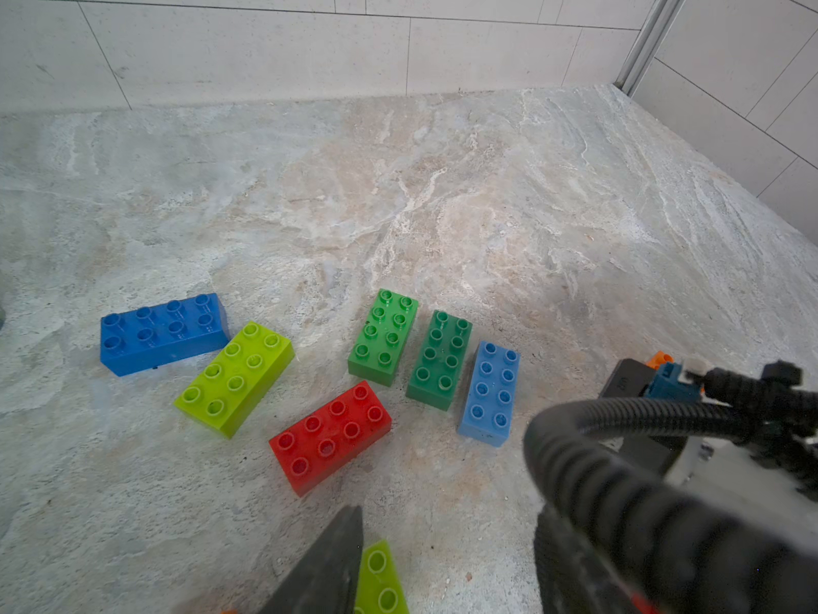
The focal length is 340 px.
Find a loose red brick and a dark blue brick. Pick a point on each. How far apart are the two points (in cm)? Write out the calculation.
Loose red brick: pixel (328, 436), depth ≈ 19.7 cm
Dark blue brick: pixel (160, 332), depth ≈ 21.1 cm
Gap in the image plane ≈ 12.3 cm
Depth gap = 21.1 - 19.7 = 1.4 cm
Distance = sqrt(gap in the image plane^2 + depth gap^2) = sqrt(12.3^2 + 1.4^2) = 12.4 cm
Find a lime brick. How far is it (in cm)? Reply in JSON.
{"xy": [380, 580], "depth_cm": 16.5}
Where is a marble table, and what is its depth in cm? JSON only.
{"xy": [451, 185], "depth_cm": 37.7}
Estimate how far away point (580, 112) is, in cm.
54.7
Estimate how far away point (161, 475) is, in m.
0.188
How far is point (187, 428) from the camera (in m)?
0.202
